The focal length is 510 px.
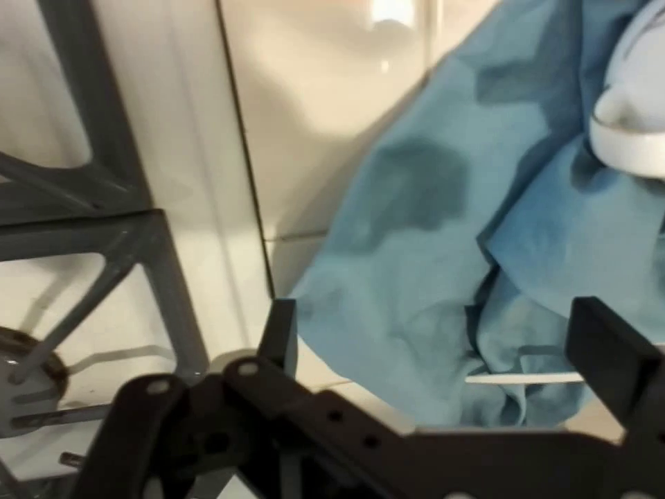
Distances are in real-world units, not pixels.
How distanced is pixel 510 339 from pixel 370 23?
0.614 ft

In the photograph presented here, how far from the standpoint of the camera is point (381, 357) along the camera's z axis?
24.7 cm

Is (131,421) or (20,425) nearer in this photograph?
(131,421)

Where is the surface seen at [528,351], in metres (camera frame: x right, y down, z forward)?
(0.117, 0.060, 0.300)

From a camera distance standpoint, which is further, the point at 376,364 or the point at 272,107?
the point at 376,364

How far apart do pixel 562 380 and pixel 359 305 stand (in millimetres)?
155

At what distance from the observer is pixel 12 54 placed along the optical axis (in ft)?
0.673

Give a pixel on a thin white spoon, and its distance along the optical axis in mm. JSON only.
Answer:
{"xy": [521, 379], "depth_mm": 294}

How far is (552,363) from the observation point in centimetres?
30.5

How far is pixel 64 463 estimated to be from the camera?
1.067 feet

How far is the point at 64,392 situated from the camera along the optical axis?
31.7cm

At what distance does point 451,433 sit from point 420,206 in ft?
0.462

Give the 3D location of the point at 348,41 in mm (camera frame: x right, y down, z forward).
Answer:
(6, -84, 207)

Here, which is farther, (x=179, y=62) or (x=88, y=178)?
(x=88, y=178)

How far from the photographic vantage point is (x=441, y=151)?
21.8cm

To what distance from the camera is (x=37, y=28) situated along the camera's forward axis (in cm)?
20.1

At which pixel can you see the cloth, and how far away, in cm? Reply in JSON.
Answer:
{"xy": [407, 276], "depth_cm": 24.0}

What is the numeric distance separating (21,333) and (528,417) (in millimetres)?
308

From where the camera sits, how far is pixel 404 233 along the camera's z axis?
22.9cm
